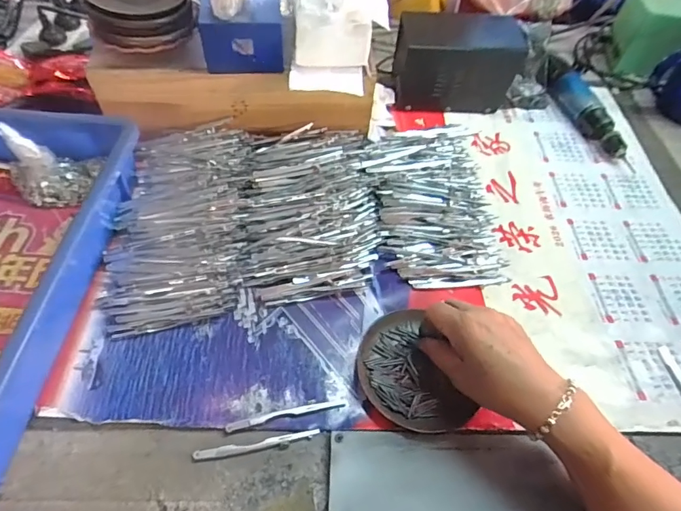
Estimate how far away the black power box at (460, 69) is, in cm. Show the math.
Opposite edges: (392, 64), (524, 64)
Physical size parallel to the image plane ~ 19.0 cm
Size in pixels = 524 - 392 = 132 px
Focal length ~ 450 px
Distance from the camera = focal length * physical size / size in pixels = 450 * 19.0 / 132 = 64.8 cm
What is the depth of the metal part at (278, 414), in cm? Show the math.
Opposite edges: (224, 428), (344, 401)
Physical size parallel to the image plane ~ 10.7 cm
Size in pixels = sqrt((344 - 224)**2 + (428 - 401)**2) = 123 px
Distance from the camera = focal length * physical size / size in pixels = 450 * 10.7 / 123 = 39.1 cm
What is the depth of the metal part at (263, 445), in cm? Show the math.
Opposite edges: (192, 456), (319, 433)
Physical size parallel to the image plane ~ 10.8 cm
Size in pixels = sqrt((319 - 192)**2 + (456 - 433)**2) = 129 px
Distance from the camera = focal length * physical size / size in pixels = 450 * 10.8 / 129 = 37.7 cm
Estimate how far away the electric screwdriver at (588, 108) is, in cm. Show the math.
Opposite edges: (547, 55), (626, 162)
Physical size parallel to the image plane ~ 19.1 cm
Size in pixels = sqrt((626 - 547)**2 + (162 - 55)**2) = 133 px
Distance from the camera = focal length * physical size / size in pixels = 450 * 19.1 / 133 = 64.6 cm
